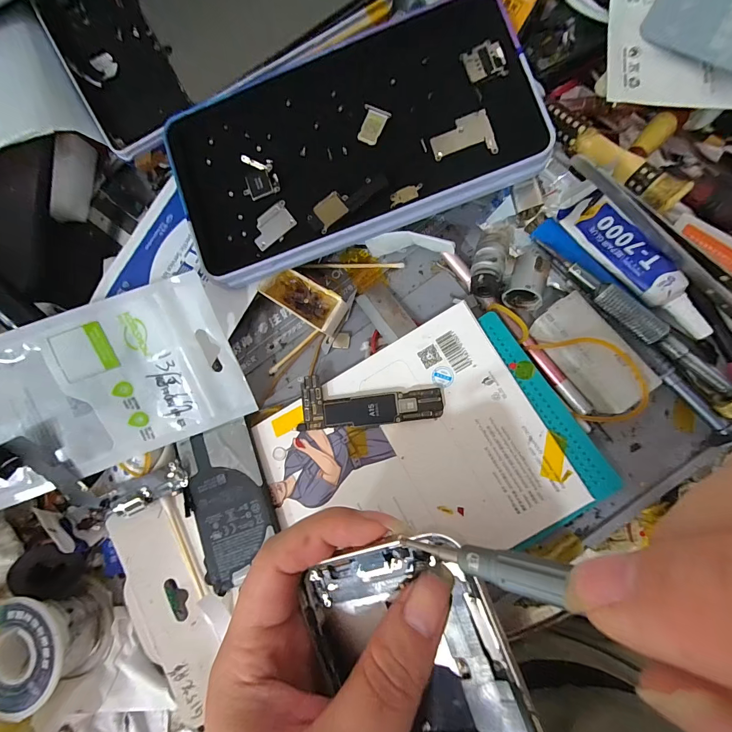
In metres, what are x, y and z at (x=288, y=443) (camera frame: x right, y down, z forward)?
(-0.043, 0.043, 0.192)

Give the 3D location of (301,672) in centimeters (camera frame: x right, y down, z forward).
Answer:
(-2.4, 11.5, 12.9)

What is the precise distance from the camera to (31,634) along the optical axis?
168 millimetres

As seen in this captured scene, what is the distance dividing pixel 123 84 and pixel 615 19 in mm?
269

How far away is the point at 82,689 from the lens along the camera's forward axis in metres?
0.188

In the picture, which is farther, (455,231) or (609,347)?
(455,231)

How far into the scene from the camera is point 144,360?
0.178m

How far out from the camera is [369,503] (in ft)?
0.601

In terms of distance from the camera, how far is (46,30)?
7.73 inches

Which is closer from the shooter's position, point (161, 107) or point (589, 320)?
point (589, 320)

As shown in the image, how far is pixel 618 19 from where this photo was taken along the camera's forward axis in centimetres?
17.0

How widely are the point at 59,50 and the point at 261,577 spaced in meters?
0.302

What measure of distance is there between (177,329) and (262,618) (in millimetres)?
135

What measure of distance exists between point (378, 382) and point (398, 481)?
54 millimetres

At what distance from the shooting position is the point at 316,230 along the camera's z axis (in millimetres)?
178

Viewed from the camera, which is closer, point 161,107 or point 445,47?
point 445,47

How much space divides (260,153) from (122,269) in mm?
102

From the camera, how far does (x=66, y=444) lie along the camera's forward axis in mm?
177

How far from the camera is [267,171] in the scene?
0.187 m

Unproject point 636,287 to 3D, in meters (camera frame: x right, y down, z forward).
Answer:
(0.136, -0.040, 0.173)
